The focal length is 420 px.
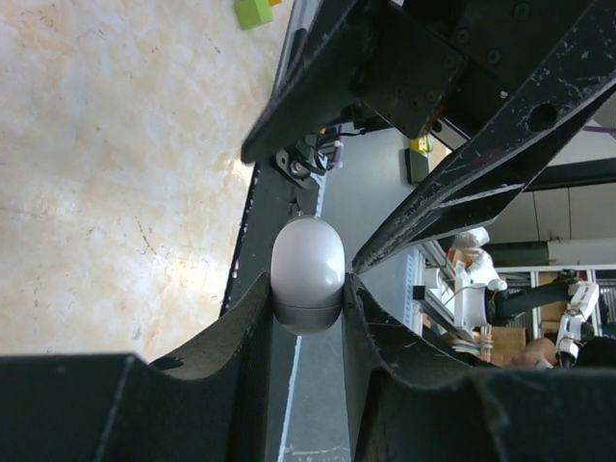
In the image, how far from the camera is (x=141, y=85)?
311 millimetres

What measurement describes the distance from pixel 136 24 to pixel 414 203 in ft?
0.90

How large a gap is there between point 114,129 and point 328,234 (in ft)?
0.72

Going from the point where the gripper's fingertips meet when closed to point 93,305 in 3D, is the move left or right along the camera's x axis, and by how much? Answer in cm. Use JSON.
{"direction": "left", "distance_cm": 13.8}

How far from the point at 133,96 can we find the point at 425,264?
0.76 metres

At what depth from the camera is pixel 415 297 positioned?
32.17 inches

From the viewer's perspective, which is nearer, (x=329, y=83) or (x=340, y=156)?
(x=329, y=83)

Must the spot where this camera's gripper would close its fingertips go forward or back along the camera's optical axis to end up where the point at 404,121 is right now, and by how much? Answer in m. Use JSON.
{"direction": "forward", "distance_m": 0.049}

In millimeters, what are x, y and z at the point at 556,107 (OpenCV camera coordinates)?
(77, -38, 128)

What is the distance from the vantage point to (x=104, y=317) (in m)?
0.27

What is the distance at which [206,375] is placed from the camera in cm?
6.1

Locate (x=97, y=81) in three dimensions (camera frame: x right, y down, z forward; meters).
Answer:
(-0.142, -0.101, 0.280)

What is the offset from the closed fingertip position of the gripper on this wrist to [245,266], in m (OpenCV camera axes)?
(-0.060, 0.014, 0.248)

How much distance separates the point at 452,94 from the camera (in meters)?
0.18

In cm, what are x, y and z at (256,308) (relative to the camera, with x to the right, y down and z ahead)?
(-1.3, 2.0, 10.9)

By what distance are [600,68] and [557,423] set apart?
12.8cm

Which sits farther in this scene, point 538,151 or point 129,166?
point 129,166

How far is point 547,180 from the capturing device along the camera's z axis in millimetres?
3970

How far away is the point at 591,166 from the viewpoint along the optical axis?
12.586ft

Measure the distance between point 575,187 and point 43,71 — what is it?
15.023 ft

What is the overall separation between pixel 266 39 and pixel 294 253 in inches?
15.74

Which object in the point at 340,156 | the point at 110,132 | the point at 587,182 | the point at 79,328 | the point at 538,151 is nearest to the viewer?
the point at 538,151

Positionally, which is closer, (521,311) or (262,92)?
(262,92)

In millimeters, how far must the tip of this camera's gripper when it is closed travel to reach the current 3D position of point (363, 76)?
108

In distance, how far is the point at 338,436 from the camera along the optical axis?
0.52 metres

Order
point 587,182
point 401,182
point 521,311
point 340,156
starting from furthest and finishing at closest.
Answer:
point 587,182 > point 521,311 > point 401,182 > point 340,156

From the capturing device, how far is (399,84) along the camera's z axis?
0.19 meters
